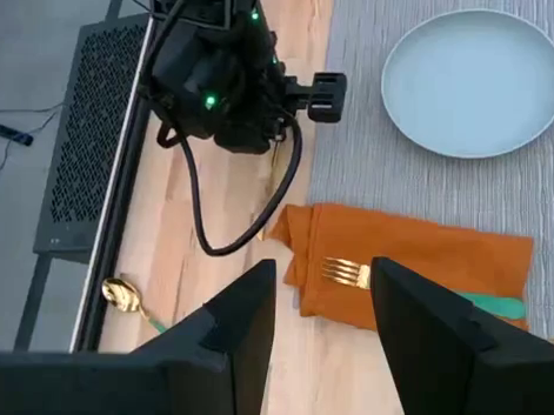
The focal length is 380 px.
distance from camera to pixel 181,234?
0.500 m.
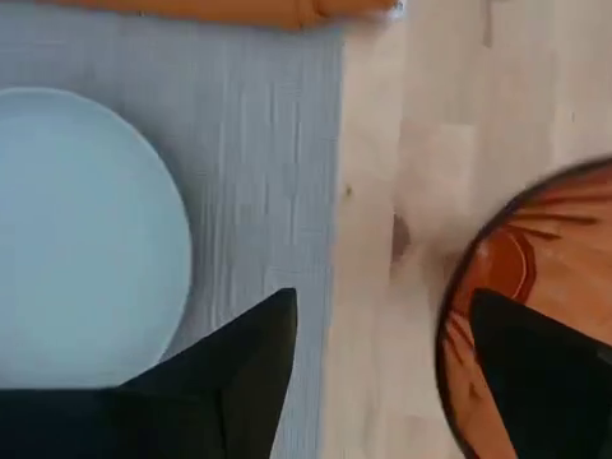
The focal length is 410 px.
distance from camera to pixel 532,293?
0.233 m.
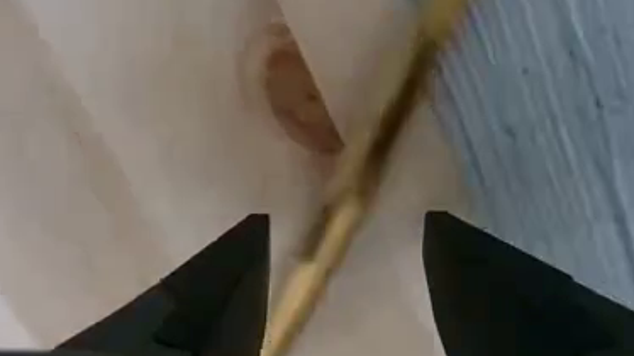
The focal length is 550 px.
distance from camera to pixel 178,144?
0.106 m.
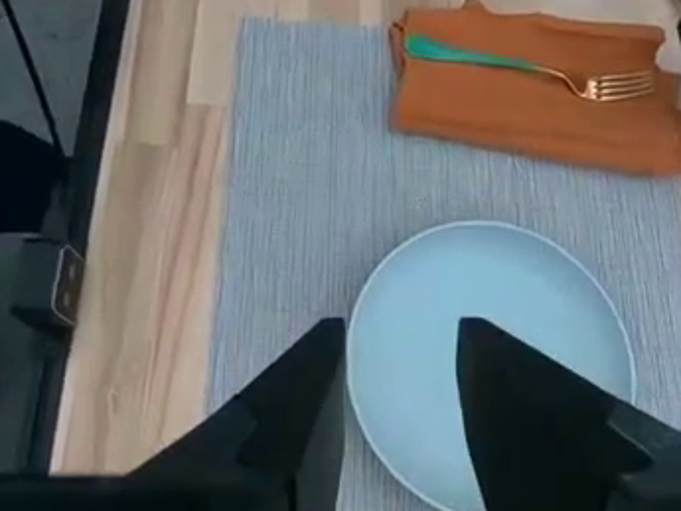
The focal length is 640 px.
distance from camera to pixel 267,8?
0.512 m.
